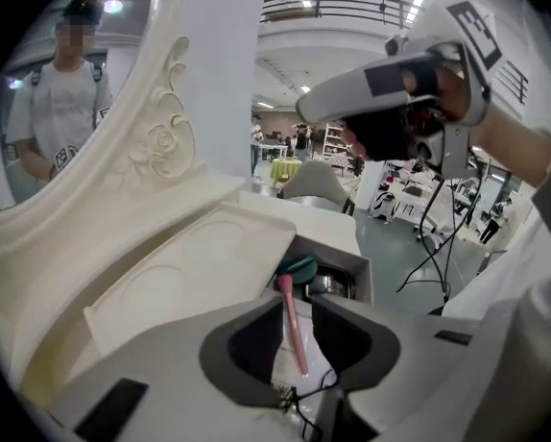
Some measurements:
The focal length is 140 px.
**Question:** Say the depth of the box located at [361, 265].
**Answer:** 7.3 in

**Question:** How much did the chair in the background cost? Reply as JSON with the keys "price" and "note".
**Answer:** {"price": null, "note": "The photo can't show what the chair cost."}

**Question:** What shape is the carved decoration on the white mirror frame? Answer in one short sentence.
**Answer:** It is a curling, scroll-like shape.

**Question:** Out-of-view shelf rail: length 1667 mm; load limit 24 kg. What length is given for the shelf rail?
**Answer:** 1667 mm

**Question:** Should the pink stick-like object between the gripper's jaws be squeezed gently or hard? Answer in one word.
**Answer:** Gently

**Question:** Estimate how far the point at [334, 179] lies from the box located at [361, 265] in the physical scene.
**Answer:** 39.9 in

